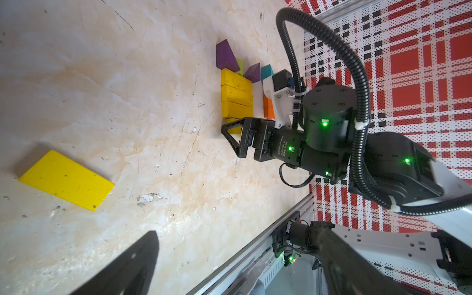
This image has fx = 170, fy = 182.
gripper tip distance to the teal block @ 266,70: 425mm
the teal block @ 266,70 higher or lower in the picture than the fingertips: higher
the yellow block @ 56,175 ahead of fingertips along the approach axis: 60mm
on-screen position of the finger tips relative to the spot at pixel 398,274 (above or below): above
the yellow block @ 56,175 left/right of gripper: left
